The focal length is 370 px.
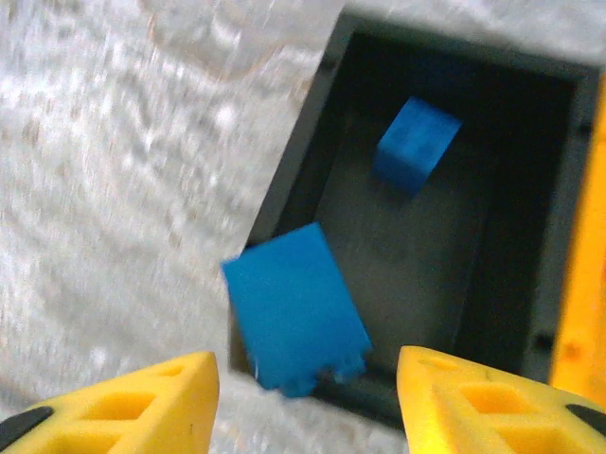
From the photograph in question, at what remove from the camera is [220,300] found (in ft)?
0.730

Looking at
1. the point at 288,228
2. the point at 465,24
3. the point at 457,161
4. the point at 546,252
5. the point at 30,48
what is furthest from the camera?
the point at 30,48

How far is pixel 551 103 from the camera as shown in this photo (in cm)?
17.3

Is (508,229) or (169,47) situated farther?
(169,47)

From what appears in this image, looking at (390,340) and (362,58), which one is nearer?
(362,58)

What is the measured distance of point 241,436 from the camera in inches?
7.96

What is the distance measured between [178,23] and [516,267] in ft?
0.925

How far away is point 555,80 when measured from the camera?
0.162 m

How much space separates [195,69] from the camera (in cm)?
26.7

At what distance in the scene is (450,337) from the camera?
205mm

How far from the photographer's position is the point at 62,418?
0.061 m

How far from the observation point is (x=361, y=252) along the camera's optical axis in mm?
220

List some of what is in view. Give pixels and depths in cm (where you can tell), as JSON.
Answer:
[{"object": "blocky blue lego", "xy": [295, 306]}, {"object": "smooth black bin", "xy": [426, 274], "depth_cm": 21.5}]

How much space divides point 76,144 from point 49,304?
110 millimetres

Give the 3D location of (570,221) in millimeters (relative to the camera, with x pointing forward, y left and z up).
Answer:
(142, -103, 2)

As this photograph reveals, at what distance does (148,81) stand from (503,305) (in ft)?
0.875

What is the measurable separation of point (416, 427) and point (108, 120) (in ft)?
0.889

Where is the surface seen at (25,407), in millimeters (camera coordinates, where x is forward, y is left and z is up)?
(214, 163, -105)
